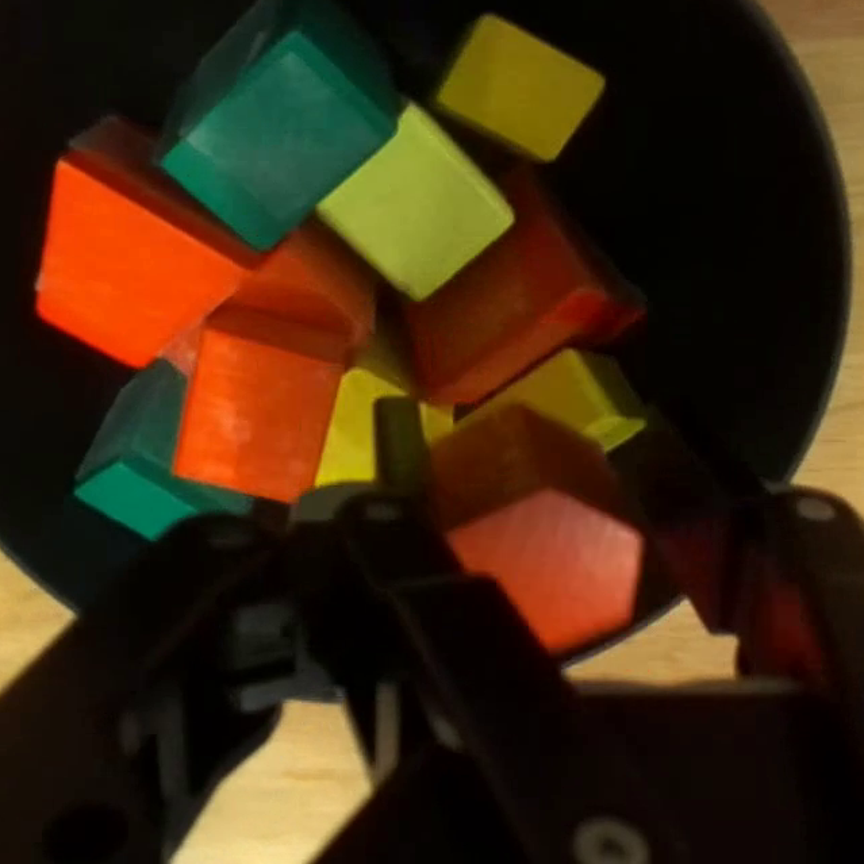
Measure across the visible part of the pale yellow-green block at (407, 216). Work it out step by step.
Real span ≈ 2.9 cm
Endpoints: (365, 259), (467, 158)
Apparent span = √((467 − 365)² + (259 − 158)²) = 144 px
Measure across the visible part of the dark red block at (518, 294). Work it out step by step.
Real span ≈ 4.5 cm
Endpoints: (416, 383), (581, 241)
Apparent span = √((581 − 416)² + (383 − 241)²) = 218 px
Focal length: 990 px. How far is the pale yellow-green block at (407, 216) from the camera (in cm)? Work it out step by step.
Distance from the camera = focal length × real span / apparent span = 990 × 2.9 / 144 = 19.9 cm
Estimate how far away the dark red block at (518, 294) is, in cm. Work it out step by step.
Distance from the camera = focal length × real span / apparent span = 990 × 4.5 / 218 = 20.4 cm
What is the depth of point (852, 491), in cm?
26.9
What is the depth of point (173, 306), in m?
0.191
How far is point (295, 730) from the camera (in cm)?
31.4
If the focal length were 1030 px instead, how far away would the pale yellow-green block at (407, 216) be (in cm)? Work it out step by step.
Distance from the camera = focal length × real span / apparent span = 1030 × 2.9 / 144 = 20.7 cm
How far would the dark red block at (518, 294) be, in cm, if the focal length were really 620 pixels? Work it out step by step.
Distance from the camera = focal length × real span / apparent span = 620 × 4.5 / 218 = 12.8 cm
